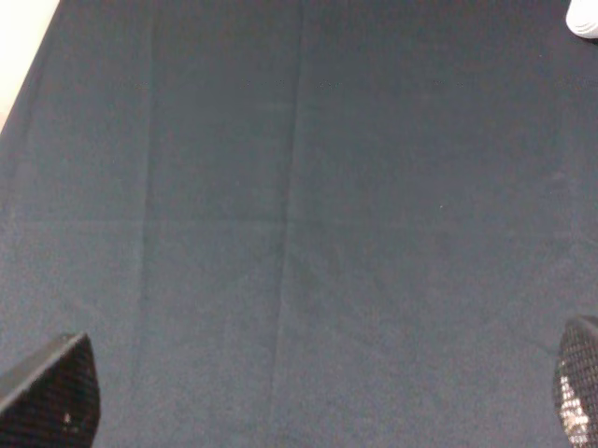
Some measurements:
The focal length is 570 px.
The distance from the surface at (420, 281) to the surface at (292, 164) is thirteen centimetres.
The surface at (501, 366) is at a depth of thirty-six centimetres.
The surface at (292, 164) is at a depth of forty-four centimetres.
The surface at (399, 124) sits forty-six centimetres from the camera.
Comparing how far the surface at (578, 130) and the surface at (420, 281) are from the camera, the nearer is the surface at (420, 281).
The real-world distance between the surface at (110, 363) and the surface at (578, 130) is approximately thirty-nine centimetres.
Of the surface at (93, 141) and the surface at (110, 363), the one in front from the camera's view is the surface at (110, 363).
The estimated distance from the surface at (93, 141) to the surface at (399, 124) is twenty-five centimetres.
